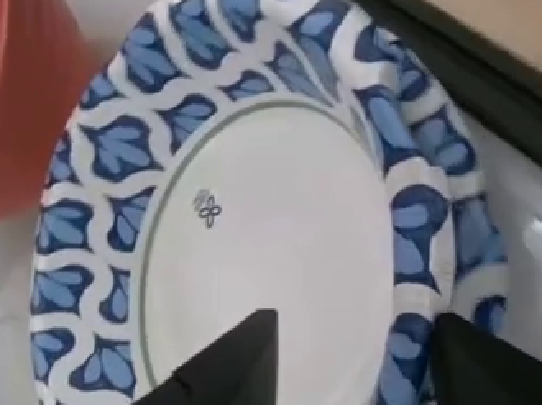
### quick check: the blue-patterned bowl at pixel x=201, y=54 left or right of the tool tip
left

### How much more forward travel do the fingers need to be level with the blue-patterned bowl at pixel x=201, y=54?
about 0.110 m

